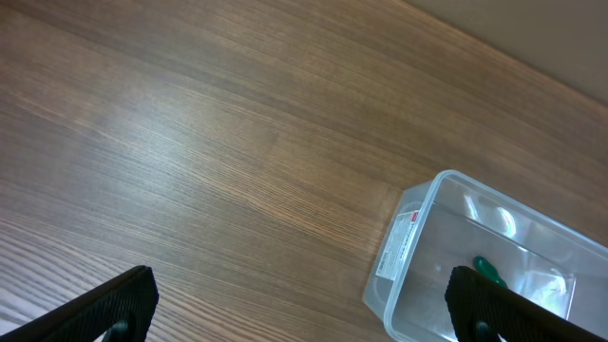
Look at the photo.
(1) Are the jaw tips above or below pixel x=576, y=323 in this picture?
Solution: Above.
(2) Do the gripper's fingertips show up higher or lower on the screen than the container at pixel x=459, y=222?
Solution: Lower.
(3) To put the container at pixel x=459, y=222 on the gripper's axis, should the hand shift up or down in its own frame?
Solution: Down.
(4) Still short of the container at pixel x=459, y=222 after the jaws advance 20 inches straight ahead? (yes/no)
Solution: No.
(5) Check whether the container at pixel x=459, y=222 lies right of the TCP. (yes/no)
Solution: Yes.
